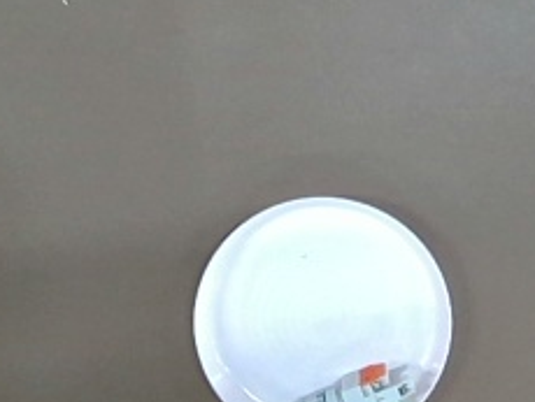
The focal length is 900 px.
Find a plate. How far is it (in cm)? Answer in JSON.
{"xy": [319, 291], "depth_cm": 65.7}
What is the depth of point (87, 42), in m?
0.635
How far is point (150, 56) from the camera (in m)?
0.637
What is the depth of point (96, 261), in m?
0.656
